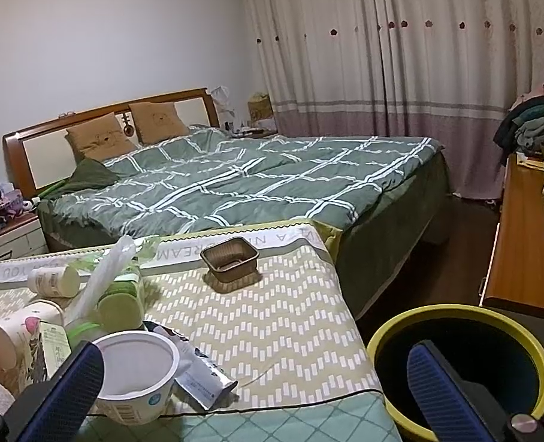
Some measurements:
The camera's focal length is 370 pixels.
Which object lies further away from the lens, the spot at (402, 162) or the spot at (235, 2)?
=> The spot at (235, 2) is further away.
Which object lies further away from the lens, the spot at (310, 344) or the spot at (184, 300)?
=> The spot at (184, 300) is further away.
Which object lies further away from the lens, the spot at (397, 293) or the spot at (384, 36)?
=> The spot at (384, 36) is further away.
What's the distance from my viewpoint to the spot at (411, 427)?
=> The depth is 0.29 m.
